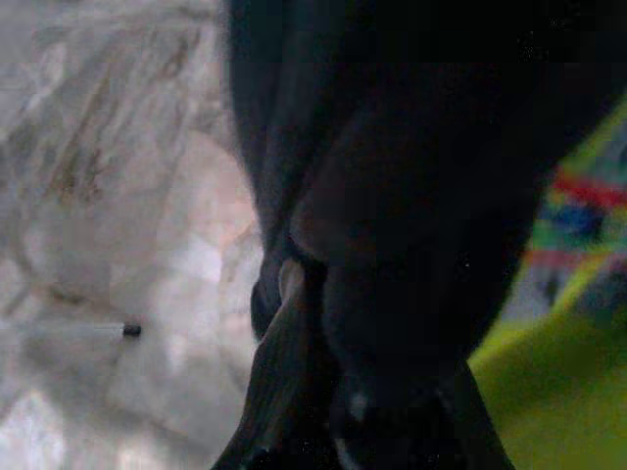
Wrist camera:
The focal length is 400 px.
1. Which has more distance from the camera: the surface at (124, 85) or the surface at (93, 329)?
the surface at (124, 85)
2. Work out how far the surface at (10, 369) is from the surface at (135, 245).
~0.31 m
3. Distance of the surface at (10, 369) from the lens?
~0.72 m
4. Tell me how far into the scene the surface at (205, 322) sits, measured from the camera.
~0.75 m
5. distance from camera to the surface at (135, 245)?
~0.83 m
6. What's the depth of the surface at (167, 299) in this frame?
~0.77 m
